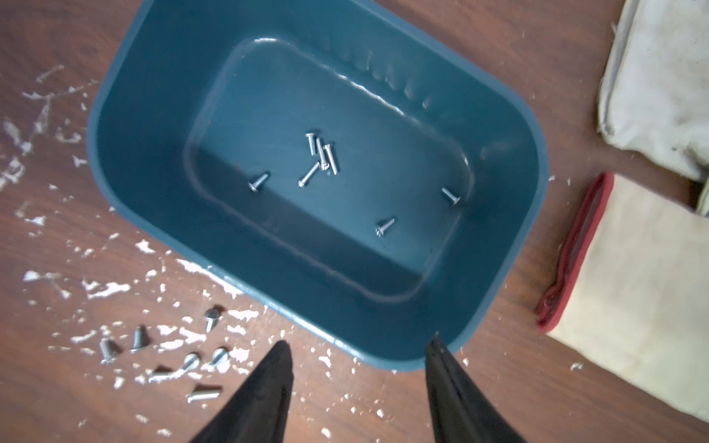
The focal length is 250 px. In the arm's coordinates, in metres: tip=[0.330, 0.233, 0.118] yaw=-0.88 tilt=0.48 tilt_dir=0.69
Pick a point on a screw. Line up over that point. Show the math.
Screw: pixel (304, 180)
Where the gripper would land: (357, 283)
Offset right in the image ≈ -0.044 m
Offset up in the image ≈ 0.078 m
Image right, in the arm's axes = (cos(yaw), sin(yaw)) = (cos(-0.88), sin(-0.88)) = (0.637, -0.771)
Image up, in the arm's axes = (-sin(yaw), cos(yaw)) = (0.771, 0.637)
Move = offset right × image right + offset up × image up = -0.044 × (0.637, -0.771) + 0.078 × (0.771, 0.637) = (0.032, 0.084) m
Goal = tip + move = (0.330, 0.233) + (0.032, 0.084) = (0.362, 0.317) m
Distance to move = √(0.032² + 0.084²) = 0.090 m
Lined up to begin with (within 0.02 m)? 0.090 ≥ 0.02, so no
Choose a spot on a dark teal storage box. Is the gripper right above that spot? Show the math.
Dark teal storage box: pixel (230, 76)
Where the gripper would land: (357, 283)
Offset right in the image ≈ -0.104 m
Offset up in the image ≈ 0.156 m
Image right, in the arm's axes = (cos(yaw), sin(yaw)) = (cos(-0.88), sin(-0.88)) = (0.637, -0.771)
Image up, in the arm's axes = (-sin(yaw), cos(yaw)) = (0.771, 0.637)
Move = offset right × image right + offset up × image up = -0.104 × (0.637, -0.771) + 0.156 × (0.771, 0.637) = (0.054, 0.180) m
Goal = tip + move = (0.330, 0.233) + (0.054, 0.180) = (0.384, 0.413) m
Distance to move = √(0.054² + 0.180²) = 0.188 m
Lined up (within 0.02 m)? 0.188 ≥ 0.02, so no
